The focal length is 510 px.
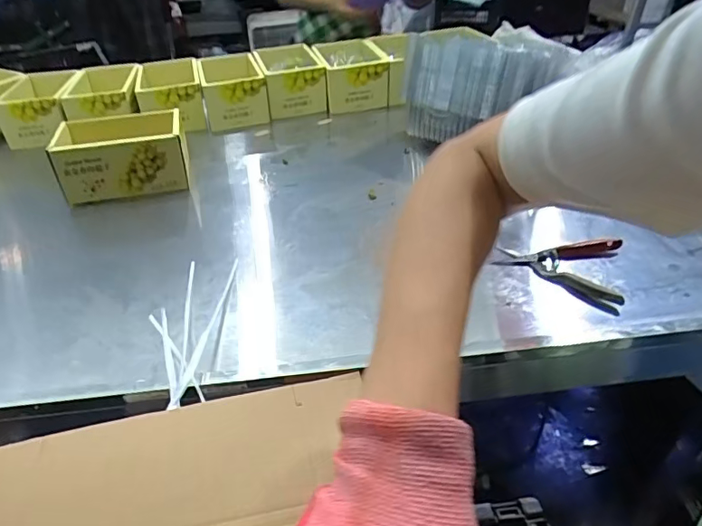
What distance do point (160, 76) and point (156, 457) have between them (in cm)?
124.8

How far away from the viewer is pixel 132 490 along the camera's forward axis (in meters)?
0.34

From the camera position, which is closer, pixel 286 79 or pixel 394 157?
pixel 394 157

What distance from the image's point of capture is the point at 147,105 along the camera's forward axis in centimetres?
118.5

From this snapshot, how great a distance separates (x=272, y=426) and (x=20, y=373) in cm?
37.0

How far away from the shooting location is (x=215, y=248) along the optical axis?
800 millimetres

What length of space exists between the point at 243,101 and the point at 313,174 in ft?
1.18

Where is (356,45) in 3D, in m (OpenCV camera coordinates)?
(0.013, -0.574, 1.349)

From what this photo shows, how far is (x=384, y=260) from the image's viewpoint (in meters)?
0.76

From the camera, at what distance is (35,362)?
58.8 centimetres

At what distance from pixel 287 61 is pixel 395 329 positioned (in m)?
1.13

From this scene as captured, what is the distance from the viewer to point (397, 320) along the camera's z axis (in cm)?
25.1

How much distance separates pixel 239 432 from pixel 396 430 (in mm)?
215

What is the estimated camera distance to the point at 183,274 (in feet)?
2.43

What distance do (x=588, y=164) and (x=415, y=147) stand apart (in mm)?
816

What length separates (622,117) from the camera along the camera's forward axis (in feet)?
0.80

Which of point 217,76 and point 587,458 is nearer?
point 587,458

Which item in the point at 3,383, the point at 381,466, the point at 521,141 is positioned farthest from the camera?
the point at 3,383

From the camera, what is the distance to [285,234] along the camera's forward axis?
0.81m

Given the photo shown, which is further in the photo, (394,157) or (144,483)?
(394,157)

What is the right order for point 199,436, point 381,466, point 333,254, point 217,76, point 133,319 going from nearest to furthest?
point 381,466
point 199,436
point 133,319
point 333,254
point 217,76

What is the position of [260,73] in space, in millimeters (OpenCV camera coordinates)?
(-220, -462, 1225)

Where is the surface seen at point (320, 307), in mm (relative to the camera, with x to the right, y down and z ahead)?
(-41, 59, 674)
